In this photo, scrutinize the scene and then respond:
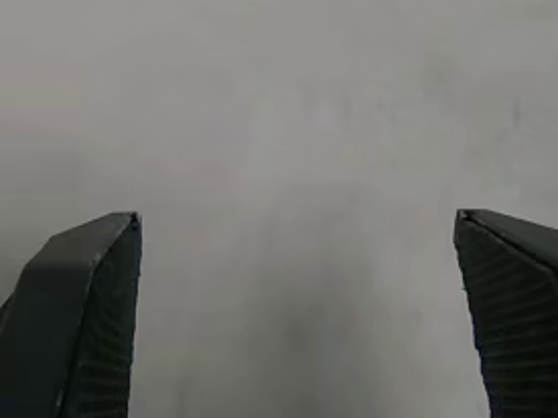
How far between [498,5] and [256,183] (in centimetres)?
7.7

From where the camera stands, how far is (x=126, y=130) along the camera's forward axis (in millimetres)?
142

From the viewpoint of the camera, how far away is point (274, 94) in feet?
0.503

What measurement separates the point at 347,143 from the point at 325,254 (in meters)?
0.026

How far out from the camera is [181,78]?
0.151m

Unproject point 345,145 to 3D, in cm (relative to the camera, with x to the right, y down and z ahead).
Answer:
(1.2, -1.2, 15.0)

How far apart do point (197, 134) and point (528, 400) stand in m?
0.079

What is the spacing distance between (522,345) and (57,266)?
4.8 cm

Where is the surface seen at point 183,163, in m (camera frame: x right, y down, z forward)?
(-0.017, -0.008, 0.140)

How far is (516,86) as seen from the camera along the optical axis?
0.549ft

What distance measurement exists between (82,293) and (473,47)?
12.2cm

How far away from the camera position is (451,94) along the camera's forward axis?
0.533 ft

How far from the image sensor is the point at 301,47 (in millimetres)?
161

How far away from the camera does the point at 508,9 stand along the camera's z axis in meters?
0.180

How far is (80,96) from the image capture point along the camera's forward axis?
0.144 metres

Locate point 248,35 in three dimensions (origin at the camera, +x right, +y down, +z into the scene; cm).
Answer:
(-0.6, -3.5, 16.0)

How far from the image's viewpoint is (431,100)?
0.161 m

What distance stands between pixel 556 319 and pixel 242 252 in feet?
0.213
